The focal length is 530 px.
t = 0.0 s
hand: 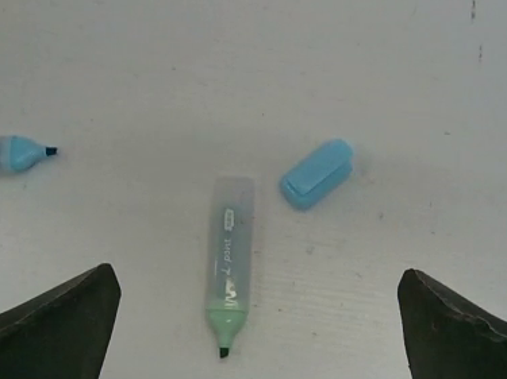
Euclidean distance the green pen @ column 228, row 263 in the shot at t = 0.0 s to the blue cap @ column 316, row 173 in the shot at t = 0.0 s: 0.072 meters.
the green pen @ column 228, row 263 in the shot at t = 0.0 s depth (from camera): 0.296 meters.
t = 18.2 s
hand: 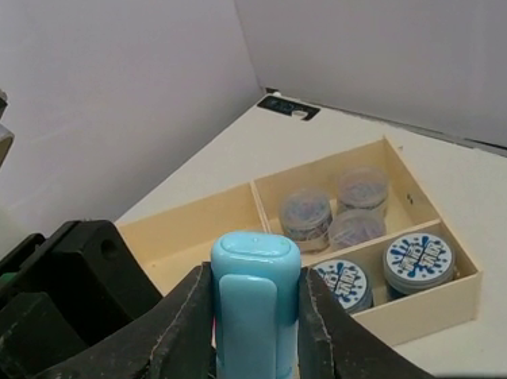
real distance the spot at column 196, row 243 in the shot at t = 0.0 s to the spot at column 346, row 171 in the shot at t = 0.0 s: 0.098 meters.
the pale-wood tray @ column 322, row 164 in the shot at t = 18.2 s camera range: 0.615 meters.
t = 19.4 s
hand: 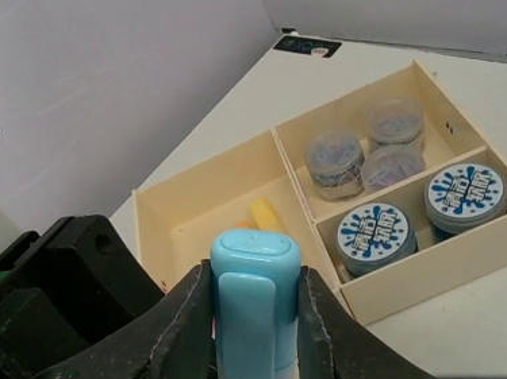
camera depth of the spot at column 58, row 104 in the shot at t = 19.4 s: 0.650 meters.
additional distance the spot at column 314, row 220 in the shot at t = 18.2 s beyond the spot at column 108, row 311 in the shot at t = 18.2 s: 0.393 meters.
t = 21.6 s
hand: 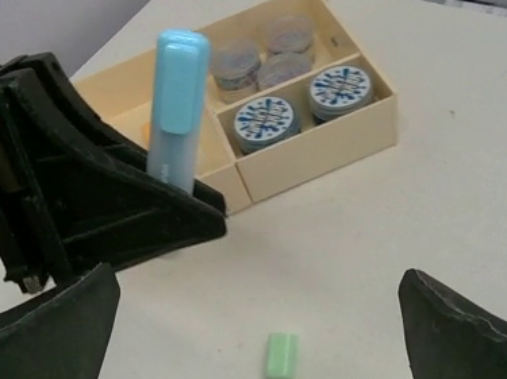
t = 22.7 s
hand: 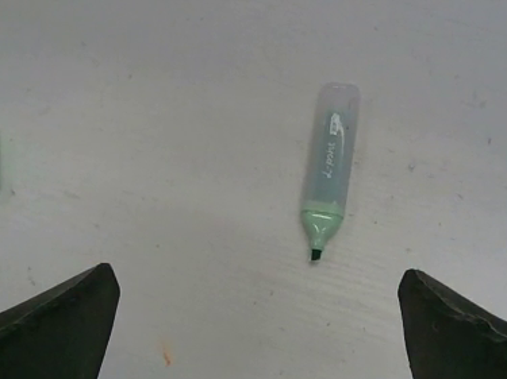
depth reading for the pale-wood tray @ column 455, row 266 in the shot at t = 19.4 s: 0.417 meters.
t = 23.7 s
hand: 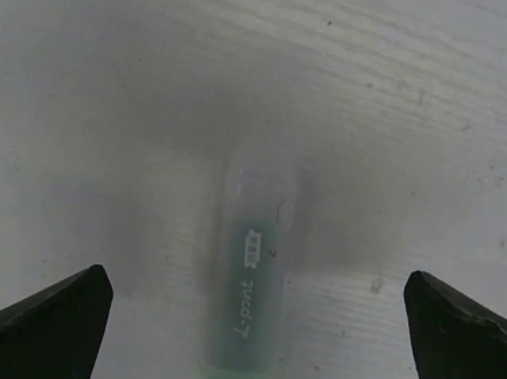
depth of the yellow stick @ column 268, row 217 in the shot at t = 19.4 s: 0.551 meters.
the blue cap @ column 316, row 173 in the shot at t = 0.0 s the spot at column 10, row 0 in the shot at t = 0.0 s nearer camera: The blue cap @ column 316, row 173 in the shot at t = 0.0 s.
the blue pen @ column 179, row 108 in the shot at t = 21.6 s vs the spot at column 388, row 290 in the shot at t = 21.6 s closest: The blue pen @ column 179, row 108 in the shot at t = 21.6 s.
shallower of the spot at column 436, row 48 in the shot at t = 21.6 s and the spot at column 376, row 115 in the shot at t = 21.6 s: The spot at column 376, row 115 in the shot at t = 21.6 s.
